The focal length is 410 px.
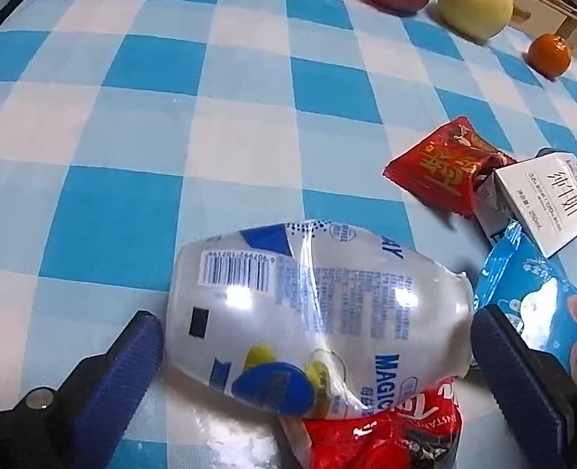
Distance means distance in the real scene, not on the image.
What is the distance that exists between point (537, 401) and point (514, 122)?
0.281 metres

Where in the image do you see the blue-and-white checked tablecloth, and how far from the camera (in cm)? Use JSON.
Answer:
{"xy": [218, 114], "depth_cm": 20.6}

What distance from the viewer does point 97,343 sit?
0.132 m

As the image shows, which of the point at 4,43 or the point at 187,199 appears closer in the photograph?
the point at 187,199

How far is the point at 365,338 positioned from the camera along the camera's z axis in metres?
0.110

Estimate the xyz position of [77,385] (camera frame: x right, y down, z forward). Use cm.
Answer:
(-4.8, 3.5, 7.9)

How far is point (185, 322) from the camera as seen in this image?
4.27 inches

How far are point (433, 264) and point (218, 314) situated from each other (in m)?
0.068

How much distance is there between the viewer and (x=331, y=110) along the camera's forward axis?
230 millimetres

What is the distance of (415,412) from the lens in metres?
0.123

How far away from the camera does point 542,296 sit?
14.6 centimetres

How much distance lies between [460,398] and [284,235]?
0.108m

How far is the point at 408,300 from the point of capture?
0.113m

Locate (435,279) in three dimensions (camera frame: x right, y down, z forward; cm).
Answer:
(4.5, 1.4, 11.8)

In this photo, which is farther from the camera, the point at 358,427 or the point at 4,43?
the point at 4,43

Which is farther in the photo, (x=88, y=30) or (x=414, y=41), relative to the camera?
(x=414, y=41)

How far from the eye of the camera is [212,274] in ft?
0.364

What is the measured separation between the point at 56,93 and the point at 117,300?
128 mm

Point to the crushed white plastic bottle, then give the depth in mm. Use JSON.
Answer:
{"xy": [316, 319], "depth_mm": 110}
